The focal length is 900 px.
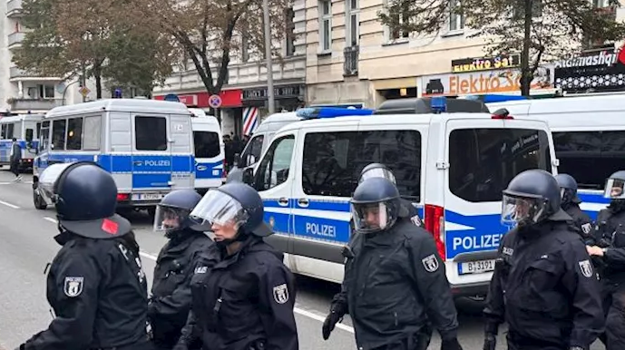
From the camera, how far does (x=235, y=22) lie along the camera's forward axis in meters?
28.5

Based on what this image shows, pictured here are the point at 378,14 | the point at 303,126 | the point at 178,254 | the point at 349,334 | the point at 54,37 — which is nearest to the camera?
the point at 178,254

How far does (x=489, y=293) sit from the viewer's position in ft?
16.5

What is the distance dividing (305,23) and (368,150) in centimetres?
2259

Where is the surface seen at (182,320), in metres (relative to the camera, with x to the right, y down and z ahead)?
(-0.68, 0.77, 4.87)

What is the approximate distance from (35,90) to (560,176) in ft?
255

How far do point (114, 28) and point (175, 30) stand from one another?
16.0ft

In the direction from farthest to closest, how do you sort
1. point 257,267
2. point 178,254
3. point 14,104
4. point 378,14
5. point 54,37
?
point 14,104 > point 54,37 > point 378,14 > point 178,254 > point 257,267

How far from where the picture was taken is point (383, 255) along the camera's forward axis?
4.89 metres

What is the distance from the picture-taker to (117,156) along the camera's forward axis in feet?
60.6

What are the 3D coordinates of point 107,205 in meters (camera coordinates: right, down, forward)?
(-0.98, 0.15, 4.47)

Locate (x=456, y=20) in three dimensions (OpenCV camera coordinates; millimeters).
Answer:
(3781, -4061, 23373)

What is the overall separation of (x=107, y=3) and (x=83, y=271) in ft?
86.9

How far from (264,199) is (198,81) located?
2971 cm

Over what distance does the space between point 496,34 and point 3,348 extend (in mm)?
10493

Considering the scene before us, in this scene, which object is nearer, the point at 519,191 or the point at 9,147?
the point at 519,191

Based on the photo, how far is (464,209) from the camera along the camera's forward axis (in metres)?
8.61

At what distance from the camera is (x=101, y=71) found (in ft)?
116

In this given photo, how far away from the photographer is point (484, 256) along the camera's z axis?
28.6 feet

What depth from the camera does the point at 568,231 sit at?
15.3ft

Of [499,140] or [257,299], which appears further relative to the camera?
[499,140]

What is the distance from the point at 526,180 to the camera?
4.70 metres

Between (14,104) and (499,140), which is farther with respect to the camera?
(14,104)
